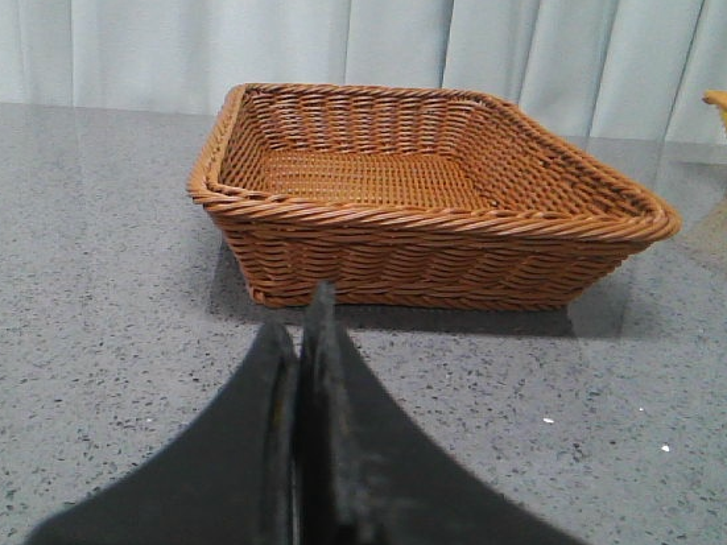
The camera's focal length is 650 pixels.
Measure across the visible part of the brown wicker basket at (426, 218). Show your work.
True span ≈ 23.8 cm
Edges: (187, 193), (664, 201)
Apparent span = sqrt((664 - 187)^2 + (201 - 193)^2) = 477 px
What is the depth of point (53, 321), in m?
0.313
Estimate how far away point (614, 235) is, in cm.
29.4
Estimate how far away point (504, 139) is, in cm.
51.0
